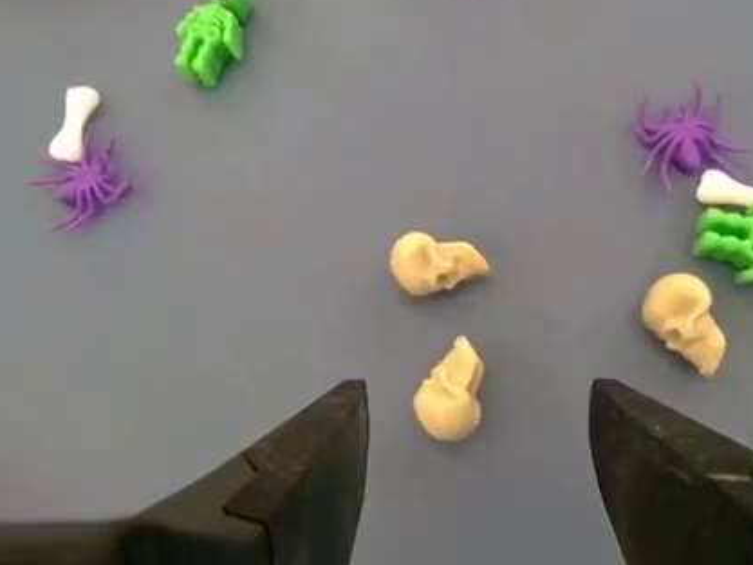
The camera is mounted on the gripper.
- With x increasing to the right across the image, is the x-coordinate of the white bone greater than that of the cream skull?
1: yes
2: no
- 1
- If the white bone were shoved to the right across the picture, would it head toward the middle or the edge?
1: the edge
2: the middle
- 1
